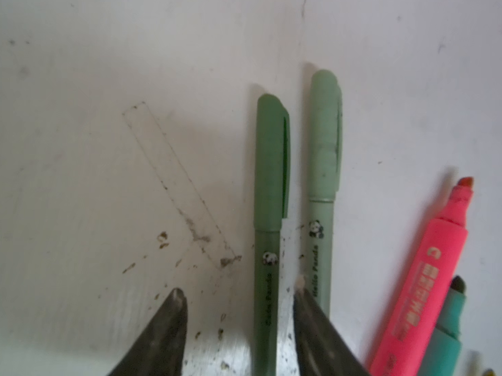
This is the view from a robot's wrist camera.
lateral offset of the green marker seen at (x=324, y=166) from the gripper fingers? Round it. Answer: It's 4 centimeters to the right.
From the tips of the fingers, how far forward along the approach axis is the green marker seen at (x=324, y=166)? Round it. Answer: It's 3 centimeters.
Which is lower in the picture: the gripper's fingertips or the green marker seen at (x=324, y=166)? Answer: In the picture, the gripper's fingertips appear lower than the green marker seen at (x=324, y=166).
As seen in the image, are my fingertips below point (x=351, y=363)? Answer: No.
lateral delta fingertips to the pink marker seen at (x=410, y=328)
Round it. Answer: 8 centimeters to the right or so.
